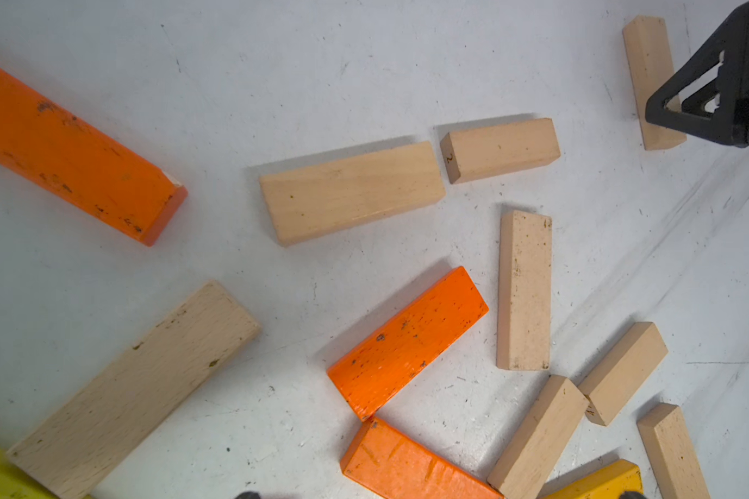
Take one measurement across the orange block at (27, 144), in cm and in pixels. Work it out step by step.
True size: about 2.8 cm
Endpoints: (12, 170), (54, 103)
Size in pixels = sqrt((54 - 12)^2 + (170 - 103)^2) = 79 px
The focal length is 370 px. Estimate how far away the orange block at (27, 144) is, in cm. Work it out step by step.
Distance from the camera = focal length * true size / size in pixels = 370 * 2.8 / 79 = 13.1 cm
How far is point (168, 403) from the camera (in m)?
0.15
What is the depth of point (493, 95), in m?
0.23
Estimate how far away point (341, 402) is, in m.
0.19
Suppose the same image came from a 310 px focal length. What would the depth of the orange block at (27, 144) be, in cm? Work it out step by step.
Distance from the camera = focal length * true size / size in pixels = 310 * 2.8 / 79 = 11.0 cm
